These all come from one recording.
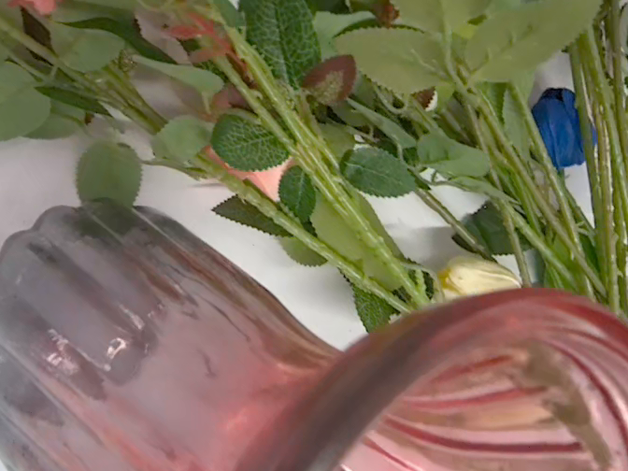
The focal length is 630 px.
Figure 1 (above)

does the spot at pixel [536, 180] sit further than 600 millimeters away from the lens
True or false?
false
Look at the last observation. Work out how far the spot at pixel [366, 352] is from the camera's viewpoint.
85 millimeters
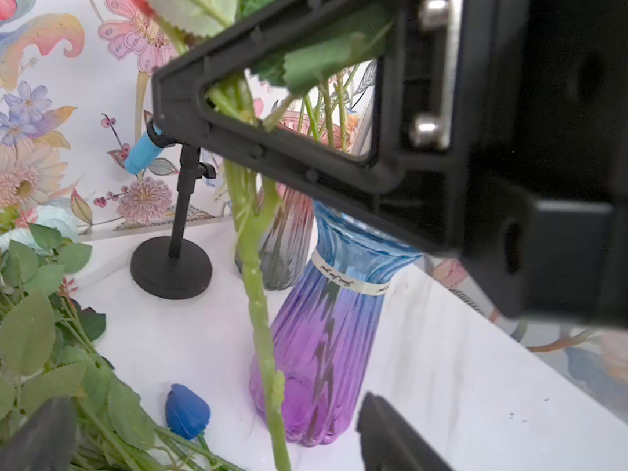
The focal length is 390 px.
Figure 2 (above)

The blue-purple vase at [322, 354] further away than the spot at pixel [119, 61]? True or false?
false
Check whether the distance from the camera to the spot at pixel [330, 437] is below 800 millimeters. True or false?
true
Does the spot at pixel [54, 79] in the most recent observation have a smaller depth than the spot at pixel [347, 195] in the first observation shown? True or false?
false
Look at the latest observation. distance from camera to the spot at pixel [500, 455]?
483 millimeters
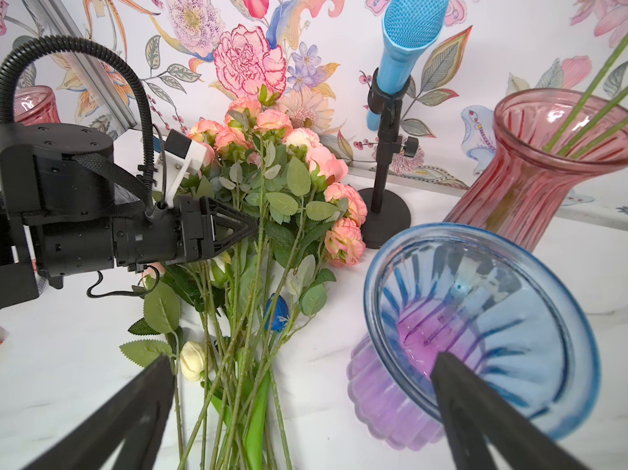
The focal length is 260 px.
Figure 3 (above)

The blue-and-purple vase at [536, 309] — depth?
143 millimeters
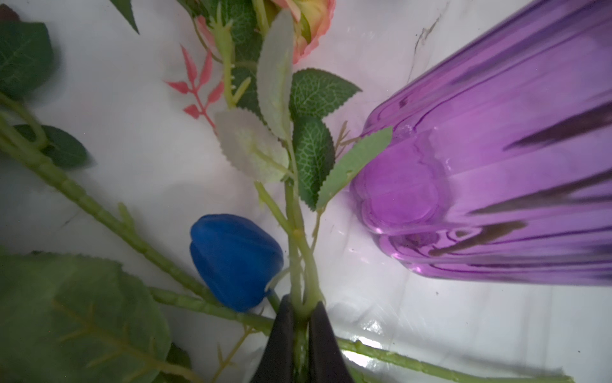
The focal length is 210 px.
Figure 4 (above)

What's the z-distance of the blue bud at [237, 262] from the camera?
83 millimeters
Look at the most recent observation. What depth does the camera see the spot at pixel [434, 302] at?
141 millimeters
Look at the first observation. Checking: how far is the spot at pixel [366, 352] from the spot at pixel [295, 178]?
189 millimeters
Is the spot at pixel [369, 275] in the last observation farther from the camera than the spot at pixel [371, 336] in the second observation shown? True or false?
false
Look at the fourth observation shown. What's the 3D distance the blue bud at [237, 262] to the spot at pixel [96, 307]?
47 millimeters
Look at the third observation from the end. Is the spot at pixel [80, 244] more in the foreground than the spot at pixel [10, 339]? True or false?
false
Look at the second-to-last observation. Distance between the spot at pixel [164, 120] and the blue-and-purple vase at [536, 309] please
792 millimeters
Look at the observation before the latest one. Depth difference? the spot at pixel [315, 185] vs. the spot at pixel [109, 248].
161 millimeters
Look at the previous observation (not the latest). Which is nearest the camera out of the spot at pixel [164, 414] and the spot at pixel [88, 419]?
the spot at pixel [88, 419]
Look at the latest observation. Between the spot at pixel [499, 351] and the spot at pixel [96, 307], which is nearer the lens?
the spot at pixel [96, 307]
